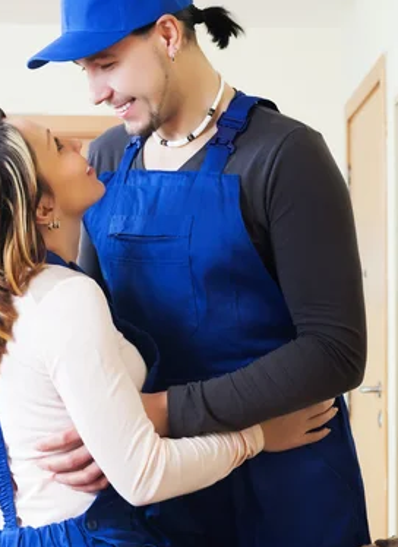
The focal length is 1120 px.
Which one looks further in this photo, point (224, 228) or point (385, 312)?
point (385, 312)

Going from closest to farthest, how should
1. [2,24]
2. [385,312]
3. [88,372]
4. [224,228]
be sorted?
1. [88,372]
2. [224,228]
3. [385,312]
4. [2,24]

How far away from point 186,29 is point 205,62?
0.21 feet

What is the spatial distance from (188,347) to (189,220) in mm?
183

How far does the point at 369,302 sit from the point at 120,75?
2.61m

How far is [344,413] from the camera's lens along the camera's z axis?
172 cm

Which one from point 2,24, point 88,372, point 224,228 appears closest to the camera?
point 88,372

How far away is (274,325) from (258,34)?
3.66m

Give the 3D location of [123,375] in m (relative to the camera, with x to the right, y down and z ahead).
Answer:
(-0.09, 0.12, 1.32)

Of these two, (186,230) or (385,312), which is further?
(385,312)

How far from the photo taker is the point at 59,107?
505cm

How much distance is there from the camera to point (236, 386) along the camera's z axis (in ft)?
4.78

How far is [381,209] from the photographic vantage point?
12.7 ft

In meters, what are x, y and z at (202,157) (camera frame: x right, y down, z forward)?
(0.01, -0.17, 1.67)

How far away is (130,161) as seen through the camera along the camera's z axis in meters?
1.79

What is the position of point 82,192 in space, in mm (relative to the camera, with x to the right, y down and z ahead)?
(-159, -111, 1546)

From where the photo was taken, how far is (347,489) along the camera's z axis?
1654 millimetres

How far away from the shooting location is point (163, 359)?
1635mm

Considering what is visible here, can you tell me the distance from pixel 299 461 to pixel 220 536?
157mm

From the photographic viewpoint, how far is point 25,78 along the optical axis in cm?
505

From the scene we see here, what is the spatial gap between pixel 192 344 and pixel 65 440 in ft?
1.00

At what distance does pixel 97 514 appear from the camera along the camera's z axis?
139 centimetres

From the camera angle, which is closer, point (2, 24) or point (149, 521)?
point (149, 521)
